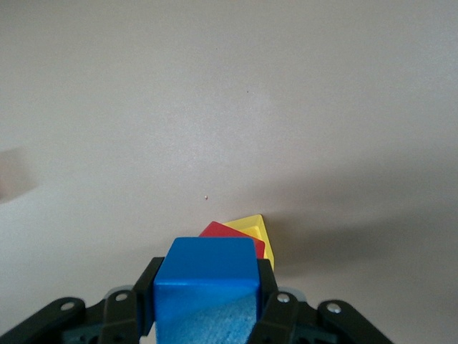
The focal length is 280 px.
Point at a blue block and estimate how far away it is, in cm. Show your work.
Pixel: (207, 277)
Endpoints: (154, 290), (259, 290)
Span in pixels = 259 - 154 = 105 px
True span ≈ 4.9 cm
Depth = focal length × true span / span in pixels = 280 × 4.9 / 105 = 13.1 cm
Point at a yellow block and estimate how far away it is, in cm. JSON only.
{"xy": [252, 226], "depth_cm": 25.4}
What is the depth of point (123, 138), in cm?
30.0
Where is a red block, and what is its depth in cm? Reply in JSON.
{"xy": [215, 229], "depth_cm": 23.1}
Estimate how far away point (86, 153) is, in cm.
30.8
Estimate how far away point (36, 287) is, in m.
0.33
